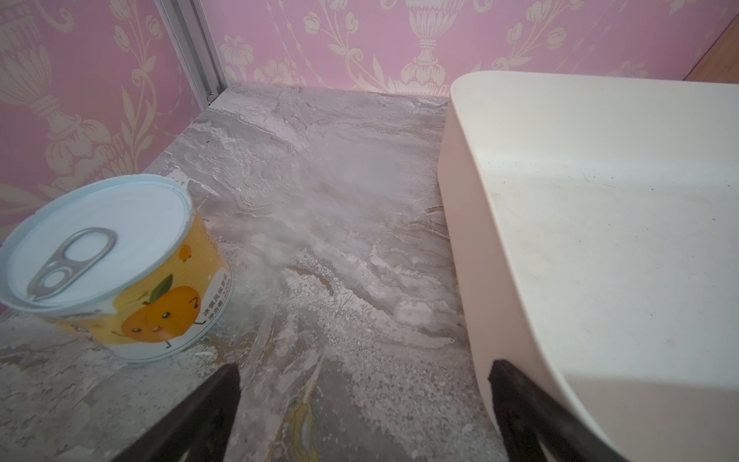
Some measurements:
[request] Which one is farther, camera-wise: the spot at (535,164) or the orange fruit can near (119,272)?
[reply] the spot at (535,164)
